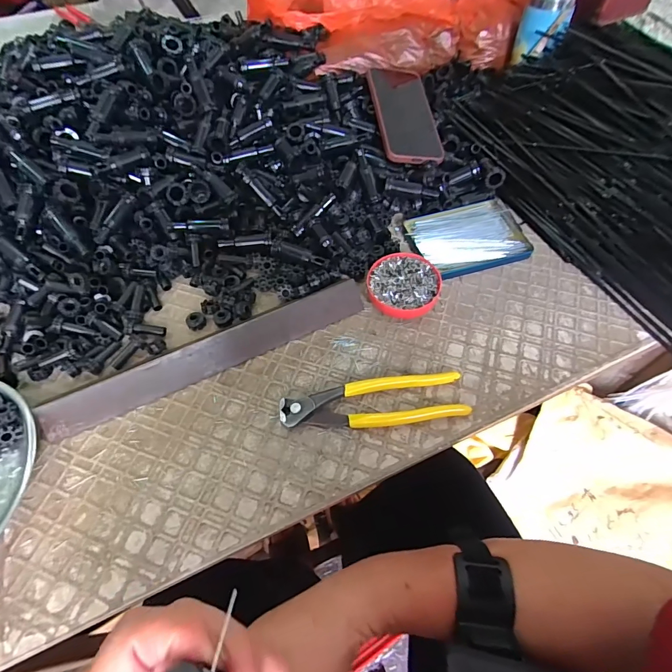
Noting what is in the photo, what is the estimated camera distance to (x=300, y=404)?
0.352m

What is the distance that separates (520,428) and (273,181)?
2.580 feet

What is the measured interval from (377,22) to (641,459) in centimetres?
95.8

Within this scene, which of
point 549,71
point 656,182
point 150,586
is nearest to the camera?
point 150,586

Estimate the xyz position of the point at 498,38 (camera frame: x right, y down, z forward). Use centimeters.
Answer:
(26.4, -48.4, 64.3)

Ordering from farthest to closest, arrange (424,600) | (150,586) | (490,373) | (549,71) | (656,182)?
(549,71), (656,182), (490,373), (150,586), (424,600)

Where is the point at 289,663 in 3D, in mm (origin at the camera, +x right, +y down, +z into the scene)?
(-27, 190, 230)

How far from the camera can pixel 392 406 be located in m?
0.364

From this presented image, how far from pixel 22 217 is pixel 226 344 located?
0.274m

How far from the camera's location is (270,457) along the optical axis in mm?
341

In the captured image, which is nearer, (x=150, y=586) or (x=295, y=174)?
(x=150, y=586)

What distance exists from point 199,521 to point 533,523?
2.972 ft

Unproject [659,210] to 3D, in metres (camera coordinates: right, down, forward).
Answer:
(0.372, -0.144, 0.455)

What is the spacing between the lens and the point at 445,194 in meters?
0.498

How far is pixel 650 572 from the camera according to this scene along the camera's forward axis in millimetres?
262

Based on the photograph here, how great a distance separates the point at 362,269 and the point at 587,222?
273 mm

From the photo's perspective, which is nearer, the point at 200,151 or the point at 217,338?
the point at 217,338

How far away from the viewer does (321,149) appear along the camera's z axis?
0.525m

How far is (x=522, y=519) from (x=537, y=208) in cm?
78.5

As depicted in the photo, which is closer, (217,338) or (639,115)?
(217,338)

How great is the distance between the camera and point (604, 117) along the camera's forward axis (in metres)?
0.519

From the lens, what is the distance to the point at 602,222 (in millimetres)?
464

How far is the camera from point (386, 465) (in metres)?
0.334
